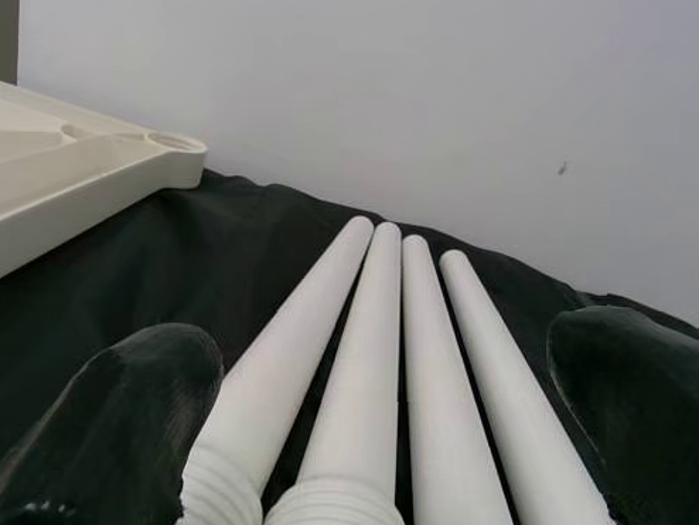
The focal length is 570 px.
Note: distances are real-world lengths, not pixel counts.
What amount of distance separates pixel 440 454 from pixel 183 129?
44.7 centimetres

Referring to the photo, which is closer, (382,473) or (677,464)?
(677,464)

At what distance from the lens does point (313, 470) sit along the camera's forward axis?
0.175m

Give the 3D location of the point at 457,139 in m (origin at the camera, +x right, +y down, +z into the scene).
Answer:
(0.098, -0.113, 0.533)

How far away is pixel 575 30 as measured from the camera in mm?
490

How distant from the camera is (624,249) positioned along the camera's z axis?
0.555 metres

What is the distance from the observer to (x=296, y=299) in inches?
12.69

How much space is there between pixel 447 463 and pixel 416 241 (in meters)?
0.299

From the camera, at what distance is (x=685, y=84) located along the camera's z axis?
49.6 centimetres

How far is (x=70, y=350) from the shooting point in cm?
24.4

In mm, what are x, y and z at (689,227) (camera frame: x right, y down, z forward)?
(314, -33, 540)

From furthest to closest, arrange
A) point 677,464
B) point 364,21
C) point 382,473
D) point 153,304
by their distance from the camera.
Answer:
1. point 364,21
2. point 153,304
3. point 382,473
4. point 677,464

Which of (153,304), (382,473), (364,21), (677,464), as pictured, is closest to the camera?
(677,464)

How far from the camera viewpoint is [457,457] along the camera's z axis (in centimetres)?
19.9

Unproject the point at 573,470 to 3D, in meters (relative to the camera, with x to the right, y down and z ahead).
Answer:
(0.082, 0.076, 0.209)

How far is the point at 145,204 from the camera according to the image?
16.91 inches

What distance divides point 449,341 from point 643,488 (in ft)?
0.749

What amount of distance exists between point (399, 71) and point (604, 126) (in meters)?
0.188

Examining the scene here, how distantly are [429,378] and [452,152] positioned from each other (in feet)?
1.067

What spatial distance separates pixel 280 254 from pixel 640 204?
0.347 m

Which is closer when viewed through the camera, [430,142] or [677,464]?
[677,464]

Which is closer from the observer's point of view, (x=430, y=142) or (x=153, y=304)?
(x=153, y=304)

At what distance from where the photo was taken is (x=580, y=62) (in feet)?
1.636
